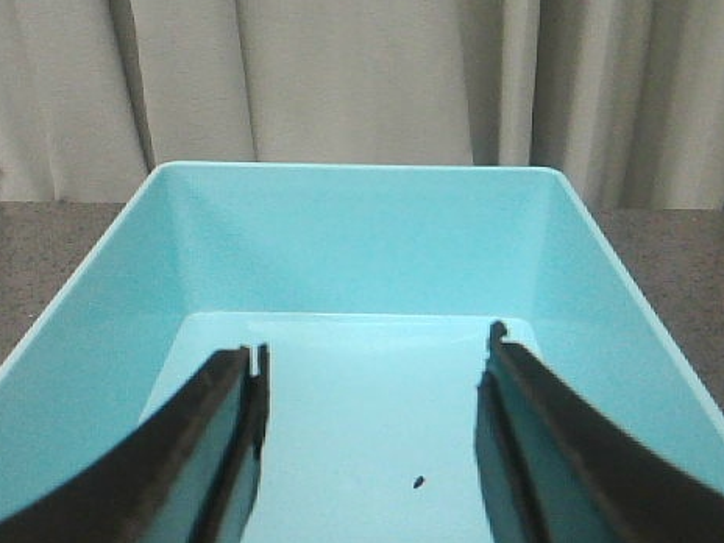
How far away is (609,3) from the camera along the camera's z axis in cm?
58.9

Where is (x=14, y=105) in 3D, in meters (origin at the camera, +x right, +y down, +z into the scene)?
(-0.281, -0.135, 0.616)

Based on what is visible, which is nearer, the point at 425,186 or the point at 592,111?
the point at 425,186

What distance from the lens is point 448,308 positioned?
484 mm

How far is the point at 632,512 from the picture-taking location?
0.231 feet

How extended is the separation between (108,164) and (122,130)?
0.034m

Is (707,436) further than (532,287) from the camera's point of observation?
No

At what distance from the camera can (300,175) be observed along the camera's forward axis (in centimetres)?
44.4

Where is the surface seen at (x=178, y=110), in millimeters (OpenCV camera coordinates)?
(-145, -127, 597)

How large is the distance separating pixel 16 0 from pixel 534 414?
0.589 metres

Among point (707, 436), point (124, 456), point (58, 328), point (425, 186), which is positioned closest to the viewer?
point (124, 456)

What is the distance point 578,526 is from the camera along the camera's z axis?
78 mm

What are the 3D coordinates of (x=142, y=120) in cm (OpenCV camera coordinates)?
(-17.9, -12.3, 61.9)

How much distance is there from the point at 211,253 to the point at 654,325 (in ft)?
0.881

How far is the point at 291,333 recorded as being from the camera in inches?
18.45

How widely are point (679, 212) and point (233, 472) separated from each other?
62.0cm

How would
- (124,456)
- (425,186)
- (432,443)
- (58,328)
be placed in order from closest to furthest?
1. (124,456)
2. (58,328)
3. (432,443)
4. (425,186)

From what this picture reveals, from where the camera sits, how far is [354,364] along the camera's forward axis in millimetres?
441

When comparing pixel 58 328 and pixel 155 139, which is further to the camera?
pixel 155 139

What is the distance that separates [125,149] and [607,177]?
1.368 feet

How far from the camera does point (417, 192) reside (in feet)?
1.470

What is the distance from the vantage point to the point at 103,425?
349 millimetres
